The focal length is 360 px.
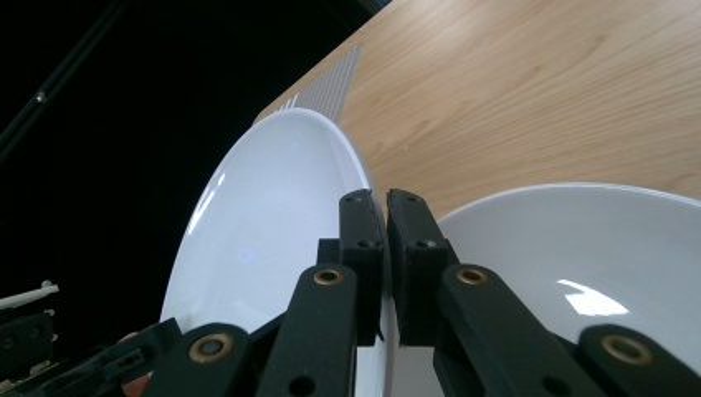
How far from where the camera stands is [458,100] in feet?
0.858

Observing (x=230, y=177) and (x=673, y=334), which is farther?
(x=230, y=177)

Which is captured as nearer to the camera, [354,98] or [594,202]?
[594,202]

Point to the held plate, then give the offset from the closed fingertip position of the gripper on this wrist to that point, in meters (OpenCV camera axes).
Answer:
(267, 240), offset (-0.056, 0.018, 0.093)

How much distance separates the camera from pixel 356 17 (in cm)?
142.7

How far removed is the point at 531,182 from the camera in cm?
18.5

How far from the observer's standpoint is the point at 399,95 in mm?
329

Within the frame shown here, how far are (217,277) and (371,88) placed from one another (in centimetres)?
25.3

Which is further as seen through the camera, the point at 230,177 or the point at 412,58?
the point at 412,58

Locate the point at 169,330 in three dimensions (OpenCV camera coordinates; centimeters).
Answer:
(-10.6, 7.7, 21.0)

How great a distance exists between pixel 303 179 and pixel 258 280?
67mm

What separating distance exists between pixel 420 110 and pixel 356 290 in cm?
24.9

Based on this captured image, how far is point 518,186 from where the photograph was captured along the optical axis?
7.47 inches

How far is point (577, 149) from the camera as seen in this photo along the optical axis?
17.4 centimetres

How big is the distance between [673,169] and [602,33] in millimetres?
95

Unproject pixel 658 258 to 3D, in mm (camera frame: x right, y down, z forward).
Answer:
(104, 21, 120)

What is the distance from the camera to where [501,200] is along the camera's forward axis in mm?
160

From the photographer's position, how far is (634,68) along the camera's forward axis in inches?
6.75
